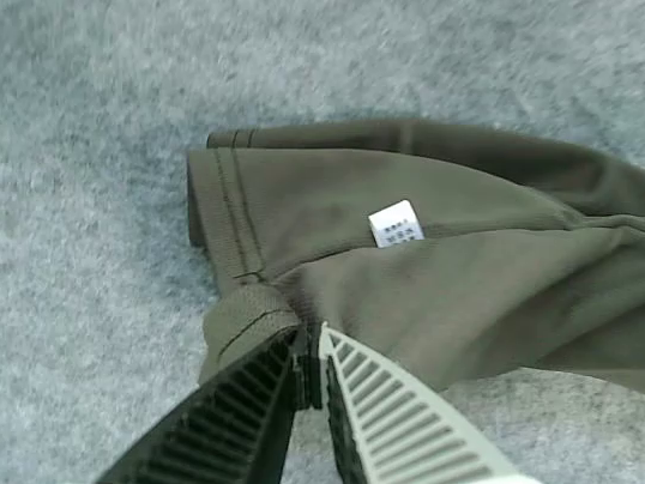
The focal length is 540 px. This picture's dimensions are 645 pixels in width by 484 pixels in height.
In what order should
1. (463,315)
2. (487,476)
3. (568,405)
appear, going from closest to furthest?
(487,476), (463,315), (568,405)

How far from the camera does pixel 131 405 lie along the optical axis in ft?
0.856

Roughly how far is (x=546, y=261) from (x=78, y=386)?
214mm

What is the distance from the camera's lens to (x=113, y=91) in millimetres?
235

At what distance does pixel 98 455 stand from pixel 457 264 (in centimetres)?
19.5

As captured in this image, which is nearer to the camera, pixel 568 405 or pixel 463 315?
pixel 463 315

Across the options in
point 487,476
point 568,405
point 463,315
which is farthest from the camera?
point 568,405

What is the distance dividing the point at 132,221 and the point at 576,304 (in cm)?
19.1

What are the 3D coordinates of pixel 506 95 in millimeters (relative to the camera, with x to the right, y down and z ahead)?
(81, -65, 241)

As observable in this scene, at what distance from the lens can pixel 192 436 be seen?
90 mm

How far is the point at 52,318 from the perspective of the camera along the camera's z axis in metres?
0.251

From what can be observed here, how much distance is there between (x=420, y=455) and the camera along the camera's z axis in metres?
0.085

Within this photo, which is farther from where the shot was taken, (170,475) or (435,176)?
(435,176)

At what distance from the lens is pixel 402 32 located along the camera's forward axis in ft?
0.774

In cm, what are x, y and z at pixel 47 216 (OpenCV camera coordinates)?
(-12.0, -1.1, 24.3)

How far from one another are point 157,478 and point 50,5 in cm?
21.6

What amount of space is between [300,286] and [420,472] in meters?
0.127

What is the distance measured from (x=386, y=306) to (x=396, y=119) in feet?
0.263

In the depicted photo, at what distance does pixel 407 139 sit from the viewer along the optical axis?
226mm

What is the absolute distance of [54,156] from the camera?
0.239m

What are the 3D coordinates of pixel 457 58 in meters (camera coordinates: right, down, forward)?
(0.059, -0.080, 0.238)

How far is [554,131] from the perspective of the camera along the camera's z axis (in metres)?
0.246

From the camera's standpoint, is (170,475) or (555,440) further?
(555,440)
